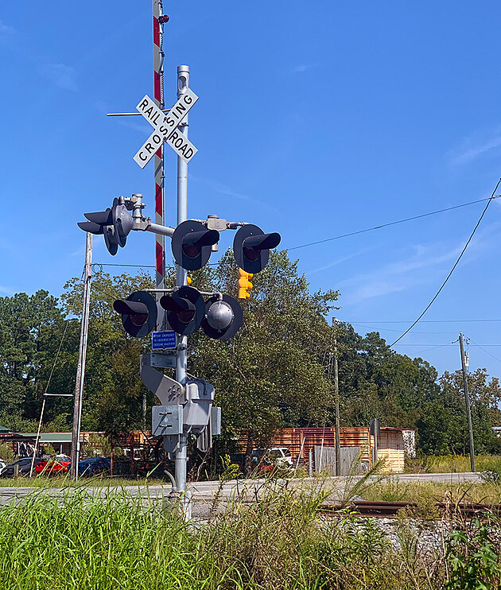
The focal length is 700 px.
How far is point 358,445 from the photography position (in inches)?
1635

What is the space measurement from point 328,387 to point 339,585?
2686 centimetres

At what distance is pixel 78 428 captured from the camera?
30734 millimetres

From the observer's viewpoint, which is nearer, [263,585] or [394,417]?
[263,585]

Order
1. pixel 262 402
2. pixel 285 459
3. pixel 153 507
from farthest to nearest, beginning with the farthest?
pixel 262 402 > pixel 285 459 > pixel 153 507

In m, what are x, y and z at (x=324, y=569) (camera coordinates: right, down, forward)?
(0.59, 2.21, 5.61)

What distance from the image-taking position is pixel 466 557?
5.10m

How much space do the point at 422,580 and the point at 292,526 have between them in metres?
1.51

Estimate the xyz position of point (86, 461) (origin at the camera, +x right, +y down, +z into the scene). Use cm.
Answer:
(-815, 827, 3456)

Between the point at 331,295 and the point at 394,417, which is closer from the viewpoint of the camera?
the point at 331,295

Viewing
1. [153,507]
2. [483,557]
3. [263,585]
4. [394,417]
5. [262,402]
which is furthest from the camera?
[394,417]

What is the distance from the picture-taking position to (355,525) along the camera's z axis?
6.58 meters

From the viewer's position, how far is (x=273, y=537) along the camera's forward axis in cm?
602

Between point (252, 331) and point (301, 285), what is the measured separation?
5.44 meters

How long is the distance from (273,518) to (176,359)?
102 inches

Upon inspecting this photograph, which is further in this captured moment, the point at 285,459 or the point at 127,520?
the point at 285,459

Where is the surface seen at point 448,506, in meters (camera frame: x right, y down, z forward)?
(1.63, 1.75, 5.73)

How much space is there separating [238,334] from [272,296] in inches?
147

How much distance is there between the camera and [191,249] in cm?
809

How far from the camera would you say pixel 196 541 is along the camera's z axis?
20.5 feet

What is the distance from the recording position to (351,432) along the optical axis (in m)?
41.3

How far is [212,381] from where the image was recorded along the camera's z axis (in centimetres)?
3039

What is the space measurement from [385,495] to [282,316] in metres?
16.3
